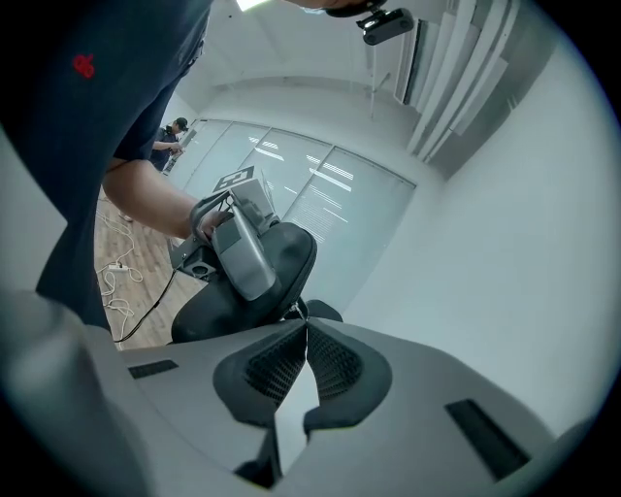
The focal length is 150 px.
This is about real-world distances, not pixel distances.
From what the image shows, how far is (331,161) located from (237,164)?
4.675 ft

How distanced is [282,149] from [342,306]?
2098 mm

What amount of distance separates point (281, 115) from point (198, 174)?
1.788 meters

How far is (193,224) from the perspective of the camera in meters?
0.135

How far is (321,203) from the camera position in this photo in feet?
5.221

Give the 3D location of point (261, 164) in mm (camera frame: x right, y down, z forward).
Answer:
(-652, -1147, 1853)

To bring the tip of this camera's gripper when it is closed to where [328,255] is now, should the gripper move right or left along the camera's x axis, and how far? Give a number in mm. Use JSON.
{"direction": "right", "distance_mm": 215}

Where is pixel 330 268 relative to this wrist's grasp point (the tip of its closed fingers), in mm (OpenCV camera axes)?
(232, 170, 1367)

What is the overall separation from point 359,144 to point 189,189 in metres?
2.876

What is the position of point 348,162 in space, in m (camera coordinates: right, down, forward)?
(0.487, -1.007, 1.592)

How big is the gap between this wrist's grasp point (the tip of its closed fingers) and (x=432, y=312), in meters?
1.237

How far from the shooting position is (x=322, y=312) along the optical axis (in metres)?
1.324

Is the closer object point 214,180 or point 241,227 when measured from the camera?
point 241,227

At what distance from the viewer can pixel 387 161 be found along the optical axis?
4.825ft

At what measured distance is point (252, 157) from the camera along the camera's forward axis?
75.27 inches

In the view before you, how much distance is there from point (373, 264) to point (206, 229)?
147.1 centimetres

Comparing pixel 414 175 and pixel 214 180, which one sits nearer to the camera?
pixel 414 175

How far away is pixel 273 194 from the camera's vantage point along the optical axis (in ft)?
5.695

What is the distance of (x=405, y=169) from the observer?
1.413 m

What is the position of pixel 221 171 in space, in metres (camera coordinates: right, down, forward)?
(-1.389, -1.210, 2.019)

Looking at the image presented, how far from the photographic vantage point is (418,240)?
4.203ft

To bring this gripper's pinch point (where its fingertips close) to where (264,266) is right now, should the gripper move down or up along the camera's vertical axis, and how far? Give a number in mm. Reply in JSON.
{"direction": "up", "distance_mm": 39}

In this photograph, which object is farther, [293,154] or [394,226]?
[293,154]

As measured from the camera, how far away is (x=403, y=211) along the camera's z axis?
4.543 feet

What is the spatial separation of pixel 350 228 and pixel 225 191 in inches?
57.03

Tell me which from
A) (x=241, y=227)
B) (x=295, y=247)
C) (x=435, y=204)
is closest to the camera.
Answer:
(x=241, y=227)

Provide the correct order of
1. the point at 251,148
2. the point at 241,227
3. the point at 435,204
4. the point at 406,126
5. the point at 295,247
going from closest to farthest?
the point at 241,227, the point at 295,247, the point at 435,204, the point at 406,126, the point at 251,148
